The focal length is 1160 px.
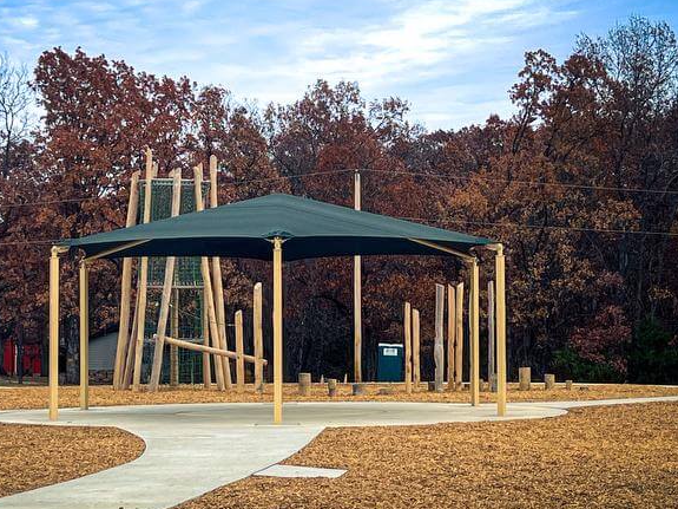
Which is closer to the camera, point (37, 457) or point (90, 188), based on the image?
point (37, 457)

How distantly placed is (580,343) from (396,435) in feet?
89.9

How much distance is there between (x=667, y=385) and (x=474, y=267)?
12209 mm

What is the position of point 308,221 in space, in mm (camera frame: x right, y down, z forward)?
(-459, -494, 17362)

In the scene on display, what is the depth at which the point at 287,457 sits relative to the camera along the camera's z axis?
11805mm

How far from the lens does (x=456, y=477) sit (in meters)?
10.4

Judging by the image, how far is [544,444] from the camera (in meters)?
13.4

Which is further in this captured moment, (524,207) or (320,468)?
(524,207)

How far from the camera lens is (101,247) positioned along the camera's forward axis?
61.8 feet

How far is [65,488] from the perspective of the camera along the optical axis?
9579 millimetres

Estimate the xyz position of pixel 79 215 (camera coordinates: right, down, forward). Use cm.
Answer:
(-924, -138, 4117)

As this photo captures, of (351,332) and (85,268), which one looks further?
(351,332)

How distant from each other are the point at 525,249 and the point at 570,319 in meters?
3.76

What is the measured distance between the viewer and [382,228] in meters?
17.8

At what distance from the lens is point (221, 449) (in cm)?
1262

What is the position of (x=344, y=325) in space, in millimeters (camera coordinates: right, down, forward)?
(249, 3023, 49829)

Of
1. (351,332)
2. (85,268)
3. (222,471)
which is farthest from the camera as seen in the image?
(351,332)

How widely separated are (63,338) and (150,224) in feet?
154

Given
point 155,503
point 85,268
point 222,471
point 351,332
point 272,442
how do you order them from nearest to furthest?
point 155,503 < point 222,471 < point 272,442 < point 85,268 < point 351,332

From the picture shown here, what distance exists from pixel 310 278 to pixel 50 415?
29289mm

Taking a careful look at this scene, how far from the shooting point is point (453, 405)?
20948 mm

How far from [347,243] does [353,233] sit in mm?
5146

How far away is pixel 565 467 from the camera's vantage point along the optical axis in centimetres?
1123
